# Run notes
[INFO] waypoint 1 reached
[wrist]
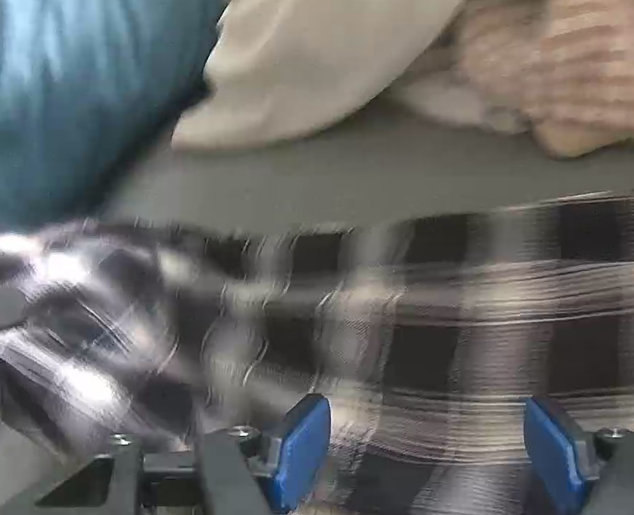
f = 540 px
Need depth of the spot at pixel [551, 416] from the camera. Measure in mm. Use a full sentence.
From the viewpoint of this photo, the spot at pixel [551, 416] is 101 millimeters away.

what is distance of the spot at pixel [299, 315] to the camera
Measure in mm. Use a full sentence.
The estimated depth of the spot at pixel [299, 315] from the camera is 214 millimeters.

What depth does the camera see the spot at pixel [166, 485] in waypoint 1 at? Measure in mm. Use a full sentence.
The camera sees the spot at pixel [166, 485] in waypoint 1 at a depth of 86 millimeters.

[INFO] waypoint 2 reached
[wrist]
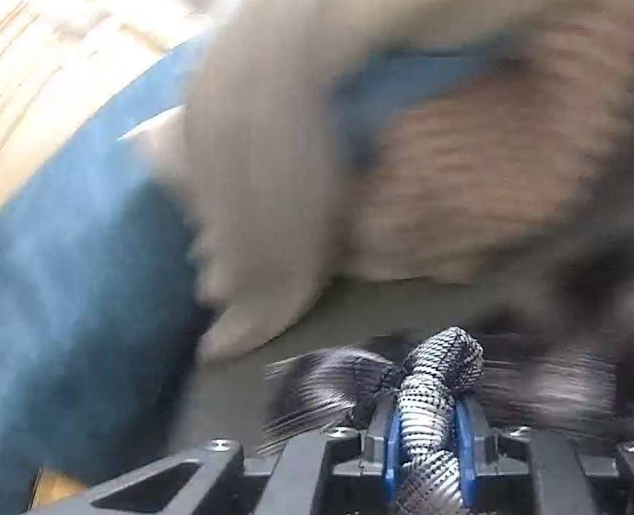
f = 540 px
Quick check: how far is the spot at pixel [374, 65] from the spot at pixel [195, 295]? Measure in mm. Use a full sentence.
The straight-line distance between the spot at pixel [374, 65] and the spot at pixel [195, 295] is 386 millimeters.

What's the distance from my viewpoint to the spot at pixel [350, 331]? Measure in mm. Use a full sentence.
The z-distance from the camera to the spot at pixel [350, 331] is 318 millimeters.

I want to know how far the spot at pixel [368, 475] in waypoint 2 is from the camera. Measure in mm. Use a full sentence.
The depth of the spot at pixel [368, 475] in waypoint 2 is 91 millimeters.

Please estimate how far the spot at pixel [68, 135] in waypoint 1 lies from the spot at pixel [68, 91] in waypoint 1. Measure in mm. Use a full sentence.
The vector from the spot at pixel [68, 135] in waypoint 1 to the spot at pixel [68, 91] in waypoint 1 has a length of 38 millimeters.

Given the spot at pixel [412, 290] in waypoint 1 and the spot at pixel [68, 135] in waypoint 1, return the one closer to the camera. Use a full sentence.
From the camera's viewpoint, the closer of the spot at pixel [412, 290] in waypoint 1 and the spot at pixel [68, 135] in waypoint 1 is the spot at pixel [412, 290] in waypoint 1.

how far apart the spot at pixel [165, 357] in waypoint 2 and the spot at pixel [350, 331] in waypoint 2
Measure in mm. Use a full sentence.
From the spot at pixel [165, 357] in waypoint 2 to the spot at pixel [350, 331] in waypoint 2 it is 295 millimeters.

